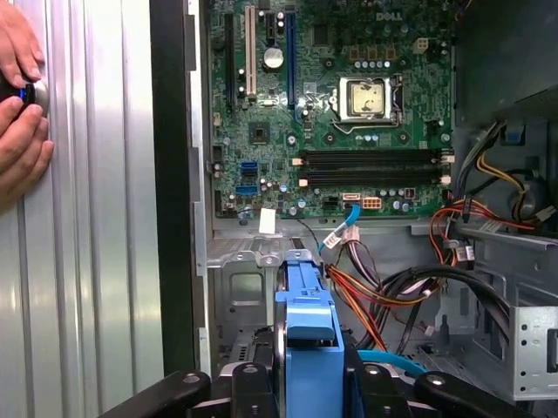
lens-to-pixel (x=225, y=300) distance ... 37.1 centimetres
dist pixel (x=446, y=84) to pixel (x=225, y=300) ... 32.2 centimetres
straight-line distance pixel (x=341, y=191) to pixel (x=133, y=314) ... 26.1 centimetres
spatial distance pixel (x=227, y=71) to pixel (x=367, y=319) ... 27.2 centimetres
